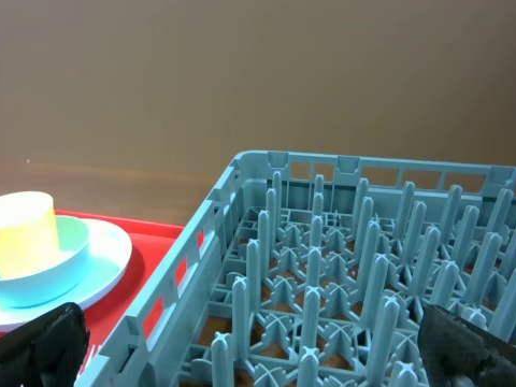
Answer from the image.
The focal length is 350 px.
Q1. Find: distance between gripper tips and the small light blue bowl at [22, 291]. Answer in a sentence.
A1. The distance separating the small light blue bowl from the fingertips is 31.3 cm.

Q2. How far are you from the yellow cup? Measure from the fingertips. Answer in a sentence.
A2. The Euclidean distance from the gripper fingertips to the yellow cup is 32.5 cm.

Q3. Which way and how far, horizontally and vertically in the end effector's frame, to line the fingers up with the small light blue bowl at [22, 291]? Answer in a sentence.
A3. The sideways and vertical offset from the gripper's axis to the small light blue bowl at [22, 291] is 21.3 cm to the left and 14.4 cm down.

